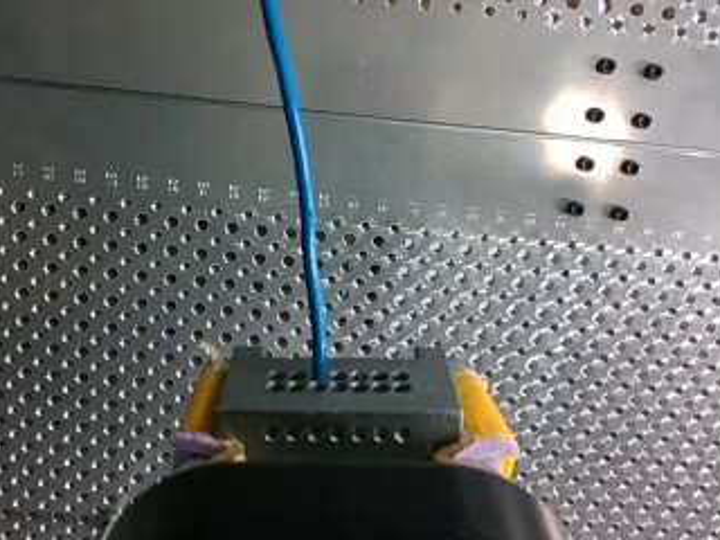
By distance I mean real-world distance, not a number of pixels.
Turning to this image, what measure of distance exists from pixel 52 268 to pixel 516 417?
1.138 ft

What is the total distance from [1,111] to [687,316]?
479 millimetres

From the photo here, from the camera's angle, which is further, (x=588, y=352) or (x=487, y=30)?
(x=588, y=352)

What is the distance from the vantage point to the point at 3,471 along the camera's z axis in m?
0.497

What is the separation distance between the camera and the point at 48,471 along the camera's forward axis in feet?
1.631

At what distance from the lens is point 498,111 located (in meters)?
0.440

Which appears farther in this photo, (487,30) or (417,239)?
(417,239)

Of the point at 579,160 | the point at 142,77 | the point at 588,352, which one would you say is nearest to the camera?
the point at 142,77

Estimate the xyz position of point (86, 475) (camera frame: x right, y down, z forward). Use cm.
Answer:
(-20.6, 15.5, 50.1)

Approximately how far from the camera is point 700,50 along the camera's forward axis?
43.5 centimetres

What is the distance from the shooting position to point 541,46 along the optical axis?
0.430m

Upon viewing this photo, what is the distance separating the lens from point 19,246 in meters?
0.448

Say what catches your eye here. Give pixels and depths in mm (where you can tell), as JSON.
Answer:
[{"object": "blue cable", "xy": [302, 203]}, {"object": "bench", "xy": [21, 338], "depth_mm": 466}, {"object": "dark connector", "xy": [381, 403]}]

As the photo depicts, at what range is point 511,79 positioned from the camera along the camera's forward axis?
43.4cm

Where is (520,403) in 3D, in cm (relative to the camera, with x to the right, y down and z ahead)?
(11.8, 9.8, 50.0)

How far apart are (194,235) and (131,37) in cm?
12.8

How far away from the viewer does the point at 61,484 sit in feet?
1.643

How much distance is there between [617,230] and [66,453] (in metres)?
0.424
